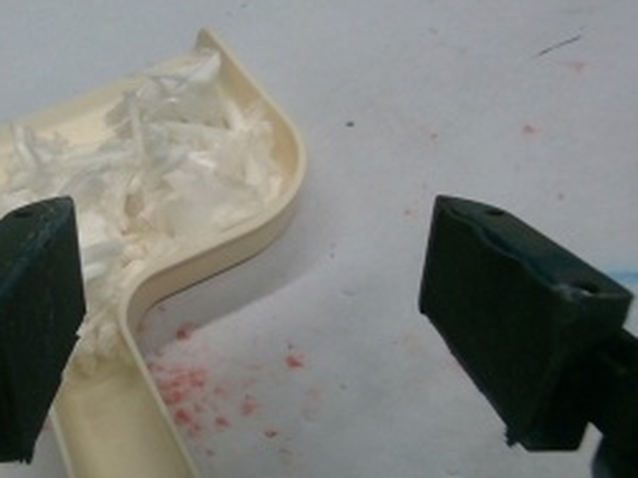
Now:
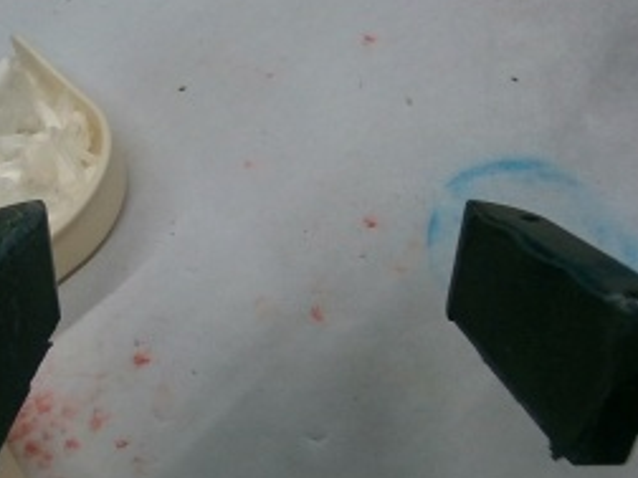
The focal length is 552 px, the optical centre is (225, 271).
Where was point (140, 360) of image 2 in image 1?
[293, 362]
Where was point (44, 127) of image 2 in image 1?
[231, 126]
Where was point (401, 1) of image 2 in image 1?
[561, 103]
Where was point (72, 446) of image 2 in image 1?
[222, 423]
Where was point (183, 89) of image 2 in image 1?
[351, 125]
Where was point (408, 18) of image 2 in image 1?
[567, 121]
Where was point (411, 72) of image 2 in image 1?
[565, 170]
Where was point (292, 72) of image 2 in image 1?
[455, 138]
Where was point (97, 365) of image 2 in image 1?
[252, 356]
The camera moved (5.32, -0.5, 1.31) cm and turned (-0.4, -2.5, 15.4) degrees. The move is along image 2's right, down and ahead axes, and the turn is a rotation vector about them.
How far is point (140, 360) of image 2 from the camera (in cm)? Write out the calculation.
Match in image 1: (293, 362)
Lens distortion: small
Corrected for the turn = (293, 362) rotated by (0.4, 2.5, -15.4) degrees = (339, 334)
Parallax in x = 339 − 140 = 199 px
Pixels from centre = 339 − 225 = 114 px
Depth = (focal length × move right − pixels from centre × move ahead) / parallax = (552 × 5.32 − 114 × 1.31) / 199 = (2936.64 − 149.34) / 199 = 2787.3 / 199 = 14.0 cm
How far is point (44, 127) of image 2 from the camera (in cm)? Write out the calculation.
Match in image 1: (231, 126)
Lens distortion: small
Corrected for the turn = (231, 126) rotated by (0.4, 2.5, -15.4) degrees = (216, 122)
Parallax in x = 216 − 44 = 172 px
Pixels from centre = 216 − 225 = -9 px
Depth = (focal length × move right − pixels from centre × move ahead) / parallax = (552 × 5.32 − (-9) × 1.31) / 172 = (2936.64 − (-11.79)) / 172 = 2948.43 / 172 = 17.1 cm
